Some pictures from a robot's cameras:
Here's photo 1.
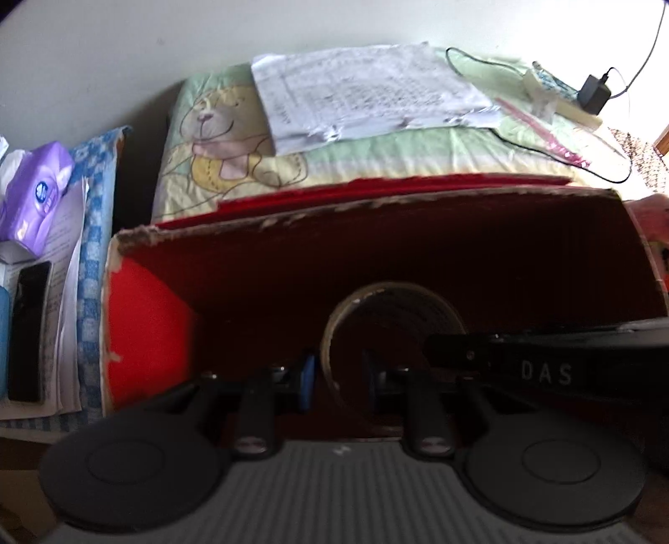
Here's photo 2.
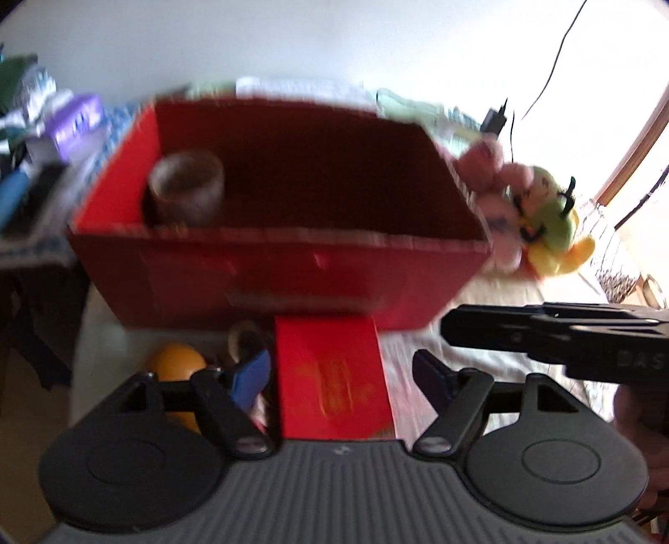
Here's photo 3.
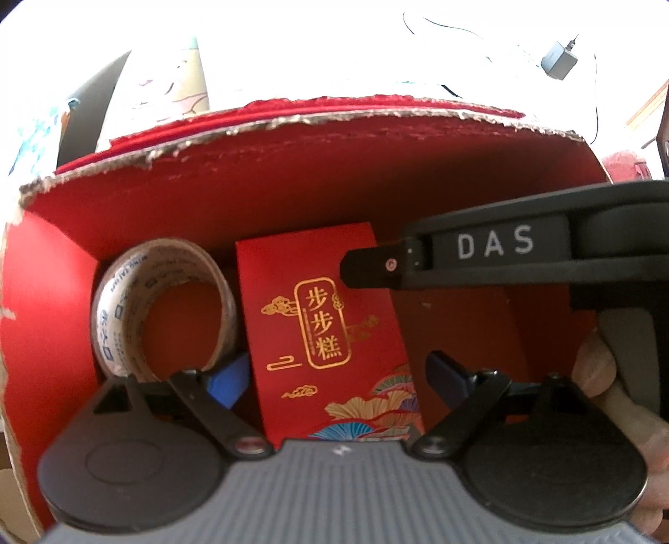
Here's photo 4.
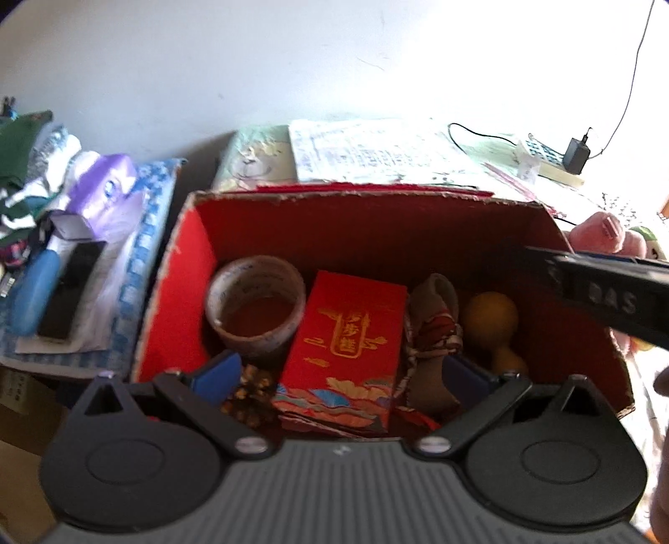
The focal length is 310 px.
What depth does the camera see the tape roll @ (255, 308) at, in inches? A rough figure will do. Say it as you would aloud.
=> eleven inches
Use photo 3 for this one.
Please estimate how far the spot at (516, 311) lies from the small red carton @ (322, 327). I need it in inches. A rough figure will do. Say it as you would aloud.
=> six inches
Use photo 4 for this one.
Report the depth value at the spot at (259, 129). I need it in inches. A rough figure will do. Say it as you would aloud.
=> twenty-one inches
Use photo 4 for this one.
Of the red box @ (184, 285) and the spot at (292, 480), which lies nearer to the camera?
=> the spot at (292, 480)
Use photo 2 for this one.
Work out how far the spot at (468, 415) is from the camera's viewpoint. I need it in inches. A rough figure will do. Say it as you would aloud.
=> three inches
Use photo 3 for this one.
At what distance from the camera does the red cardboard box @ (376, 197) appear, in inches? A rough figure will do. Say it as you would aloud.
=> six inches
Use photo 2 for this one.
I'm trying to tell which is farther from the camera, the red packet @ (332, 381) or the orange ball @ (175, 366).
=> the red packet
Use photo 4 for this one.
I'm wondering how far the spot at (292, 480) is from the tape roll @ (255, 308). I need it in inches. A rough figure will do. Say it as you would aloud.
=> ten inches
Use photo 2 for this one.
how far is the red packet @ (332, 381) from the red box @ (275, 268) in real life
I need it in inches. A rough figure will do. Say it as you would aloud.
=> three inches
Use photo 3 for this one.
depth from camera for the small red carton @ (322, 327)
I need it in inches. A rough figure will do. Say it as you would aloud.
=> six inches
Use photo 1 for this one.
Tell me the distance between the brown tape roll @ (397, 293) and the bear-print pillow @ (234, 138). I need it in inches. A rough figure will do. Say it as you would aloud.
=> ten inches
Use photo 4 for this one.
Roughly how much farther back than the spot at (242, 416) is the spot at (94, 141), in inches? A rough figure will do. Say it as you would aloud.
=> ten inches
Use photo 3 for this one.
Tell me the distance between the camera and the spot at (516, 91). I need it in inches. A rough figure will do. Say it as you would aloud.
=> fourteen inches
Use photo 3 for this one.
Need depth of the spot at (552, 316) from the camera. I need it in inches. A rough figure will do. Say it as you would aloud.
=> seven inches
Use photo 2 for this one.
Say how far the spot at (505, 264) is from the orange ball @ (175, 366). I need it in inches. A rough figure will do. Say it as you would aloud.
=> fourteen inches
